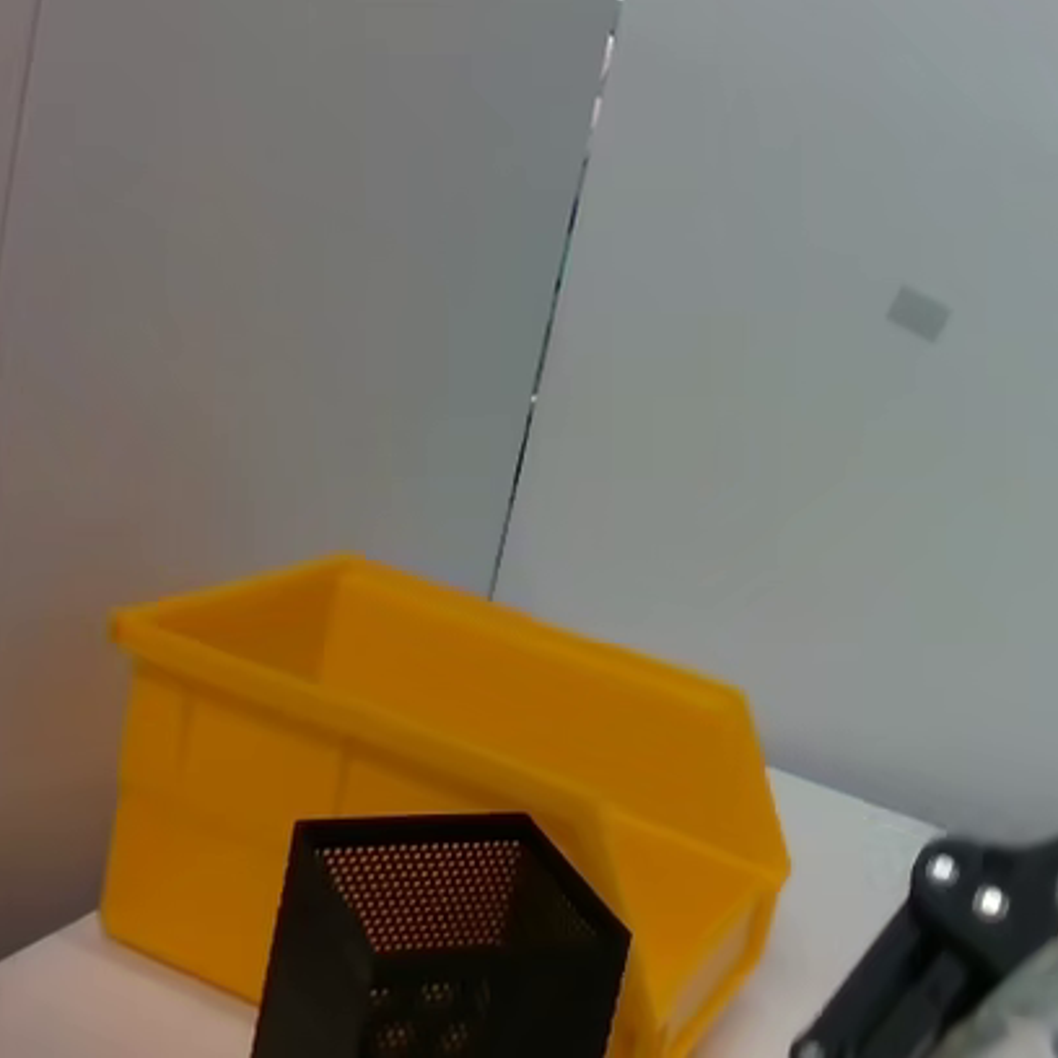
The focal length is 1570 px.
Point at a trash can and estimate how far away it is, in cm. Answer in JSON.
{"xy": [468, 761], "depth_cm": 48.2}
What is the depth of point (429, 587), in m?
0.636
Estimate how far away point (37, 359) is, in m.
0.527
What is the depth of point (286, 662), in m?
0.614
